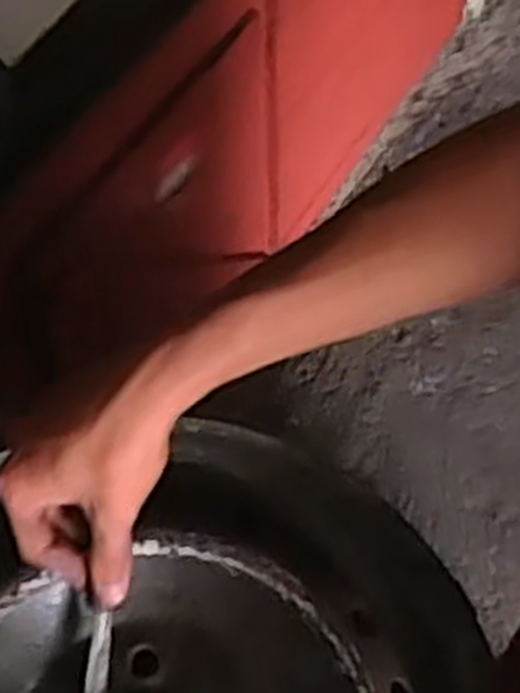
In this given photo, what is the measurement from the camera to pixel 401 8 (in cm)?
158.3

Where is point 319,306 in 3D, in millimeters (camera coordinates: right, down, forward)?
(27, -19, 480)

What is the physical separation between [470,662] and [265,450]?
0.543ft

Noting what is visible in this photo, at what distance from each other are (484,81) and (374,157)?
251mm

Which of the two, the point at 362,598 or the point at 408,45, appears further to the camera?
the point at 408,45

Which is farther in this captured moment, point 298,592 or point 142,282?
point 142,282

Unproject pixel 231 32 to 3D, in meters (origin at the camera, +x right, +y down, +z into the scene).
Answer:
(-0.030, -0.335, 1.100)

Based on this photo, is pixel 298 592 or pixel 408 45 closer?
pixel 298 592

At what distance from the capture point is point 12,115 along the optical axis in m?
0.92

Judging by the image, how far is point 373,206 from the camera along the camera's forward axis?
48.1cm

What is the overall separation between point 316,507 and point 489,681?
5.33 inches

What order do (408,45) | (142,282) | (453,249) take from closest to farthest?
(453,249), (142,282), (408,45)

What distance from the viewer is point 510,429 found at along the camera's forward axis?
4.955 feet

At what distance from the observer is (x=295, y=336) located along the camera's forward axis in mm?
488

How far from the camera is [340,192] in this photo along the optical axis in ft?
5.68

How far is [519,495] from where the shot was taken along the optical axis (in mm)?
1493

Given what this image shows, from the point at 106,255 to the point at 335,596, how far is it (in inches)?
22.43

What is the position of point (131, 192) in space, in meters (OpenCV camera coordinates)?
(-0.133, -0.160, 1.084)

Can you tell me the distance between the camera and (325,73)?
146.4 cm

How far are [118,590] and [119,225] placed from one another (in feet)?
1.99

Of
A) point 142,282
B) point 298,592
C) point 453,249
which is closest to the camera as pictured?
point 453,249

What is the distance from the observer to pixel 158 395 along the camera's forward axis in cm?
48.4

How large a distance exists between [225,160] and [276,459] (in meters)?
0.73
